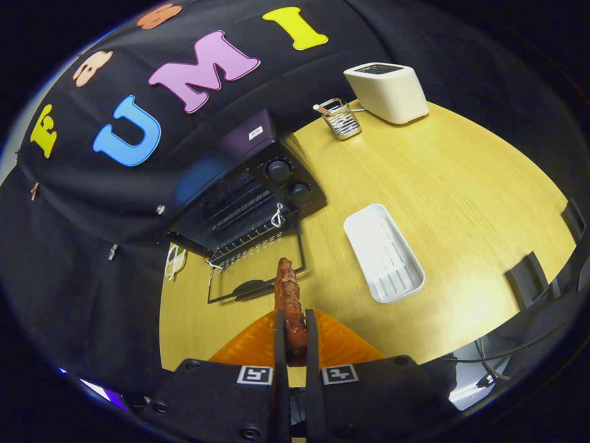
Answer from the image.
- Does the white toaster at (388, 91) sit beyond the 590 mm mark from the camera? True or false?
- False
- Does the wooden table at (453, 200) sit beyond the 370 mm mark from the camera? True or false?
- False
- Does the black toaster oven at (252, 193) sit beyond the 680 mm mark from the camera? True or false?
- False
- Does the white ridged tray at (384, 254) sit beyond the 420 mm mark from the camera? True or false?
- False
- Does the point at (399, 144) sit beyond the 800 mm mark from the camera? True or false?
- False
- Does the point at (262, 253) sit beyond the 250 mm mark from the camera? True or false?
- True
